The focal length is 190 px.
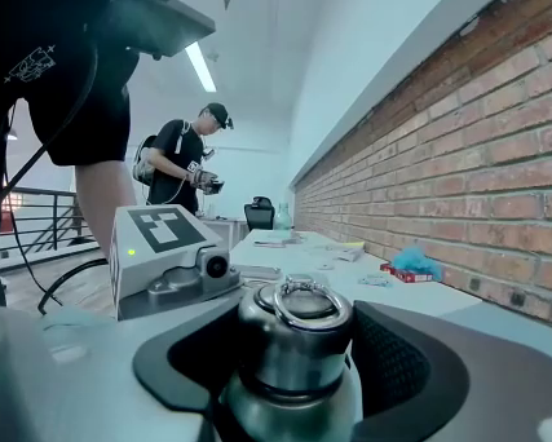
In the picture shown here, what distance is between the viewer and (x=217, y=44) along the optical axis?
2096 millimetres

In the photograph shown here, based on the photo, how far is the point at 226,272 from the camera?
0.156 metres

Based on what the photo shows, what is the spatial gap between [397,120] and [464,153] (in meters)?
0.352

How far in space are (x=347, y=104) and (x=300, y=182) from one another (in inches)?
90.45

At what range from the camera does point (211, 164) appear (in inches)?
152.64

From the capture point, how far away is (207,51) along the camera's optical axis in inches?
81.48

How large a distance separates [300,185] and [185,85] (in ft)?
9.202

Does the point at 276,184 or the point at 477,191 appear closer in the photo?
the point at 477,191

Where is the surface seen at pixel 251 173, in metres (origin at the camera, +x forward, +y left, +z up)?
(3.832, 0.503, 0.946)

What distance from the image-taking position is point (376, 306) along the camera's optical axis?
76 millimetres

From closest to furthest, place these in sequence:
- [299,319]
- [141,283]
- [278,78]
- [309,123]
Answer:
1. [299,319]
2. [141,283]
3. [309,123]
4. [278,78]

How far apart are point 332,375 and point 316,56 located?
86.74 inches

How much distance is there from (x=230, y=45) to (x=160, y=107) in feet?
6.831

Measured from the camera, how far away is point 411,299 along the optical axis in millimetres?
337

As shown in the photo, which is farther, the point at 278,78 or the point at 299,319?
the point at 278,78

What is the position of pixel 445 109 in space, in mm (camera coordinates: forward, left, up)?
(362, -457, 309)

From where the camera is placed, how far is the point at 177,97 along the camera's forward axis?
132.28 inches

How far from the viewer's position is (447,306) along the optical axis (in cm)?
27.9

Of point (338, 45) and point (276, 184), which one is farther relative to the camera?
point (276, 184)

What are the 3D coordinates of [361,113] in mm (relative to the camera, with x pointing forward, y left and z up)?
(779, -394, 513)

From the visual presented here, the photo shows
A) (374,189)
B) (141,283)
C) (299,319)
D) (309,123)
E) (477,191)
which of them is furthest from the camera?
(309,123)

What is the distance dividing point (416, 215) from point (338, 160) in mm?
894

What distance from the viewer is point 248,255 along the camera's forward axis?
71.9cm
